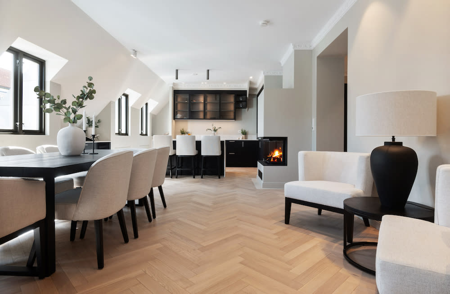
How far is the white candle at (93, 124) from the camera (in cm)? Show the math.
Edge pixels: (93, 114), (93, 135)
Real span ~ 21.9 cm
Span in pixels = 135 - 114 = 21 px
Focal length ~ 250 px
Depth = focal length * real span / span in pixels = 250 * 21.9 / 21 = 260.7 cm
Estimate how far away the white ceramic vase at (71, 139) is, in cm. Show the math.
Edge pixels: (71, 123), (71, 155)
Real span ~ 29.9 cm
Span in pixels = 155 - 123 = 32 px
Depth = focal length * real span / span in pixels = 250 * 29.9 / 32 = 233.6 cm
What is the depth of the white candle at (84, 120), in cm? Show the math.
Edge pixels: (84, 110), (84, 130)
Real span ~ 21.5 cm
Span in pixels = 130 - 110 = 20 px
Depth = focal length * real span / span in pixels = 250 * 21.5 / 20 = 268.8 cm
